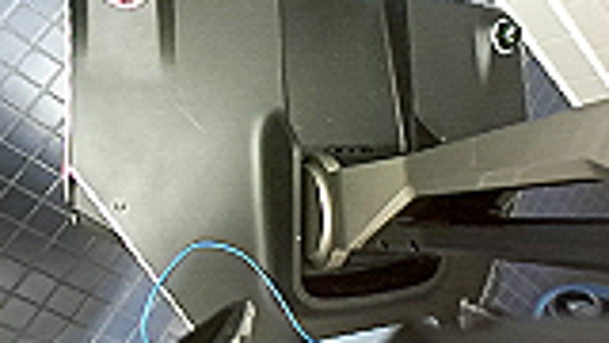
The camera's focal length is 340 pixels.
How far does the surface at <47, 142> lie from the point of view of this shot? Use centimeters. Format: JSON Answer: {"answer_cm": 56.8}
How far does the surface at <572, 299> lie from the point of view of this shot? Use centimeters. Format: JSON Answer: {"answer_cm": 102.6}
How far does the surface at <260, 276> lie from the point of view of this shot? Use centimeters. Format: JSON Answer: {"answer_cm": 38.3}
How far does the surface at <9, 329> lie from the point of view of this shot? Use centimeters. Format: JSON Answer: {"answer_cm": 55.4}
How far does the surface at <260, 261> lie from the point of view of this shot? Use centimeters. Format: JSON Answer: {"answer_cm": 38.5}
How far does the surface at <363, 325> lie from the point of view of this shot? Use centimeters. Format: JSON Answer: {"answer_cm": 42.5}
